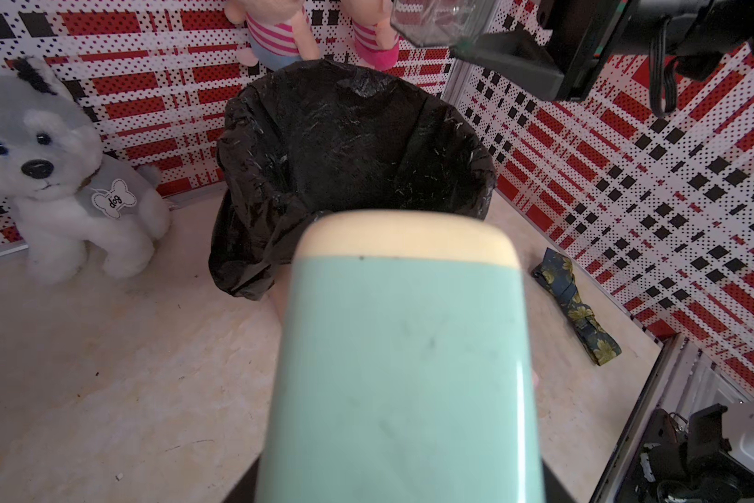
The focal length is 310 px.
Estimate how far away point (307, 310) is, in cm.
6.0
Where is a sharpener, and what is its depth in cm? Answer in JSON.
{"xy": [403, 366], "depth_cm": 5.7}
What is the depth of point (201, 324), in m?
0.426
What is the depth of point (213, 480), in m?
0.342
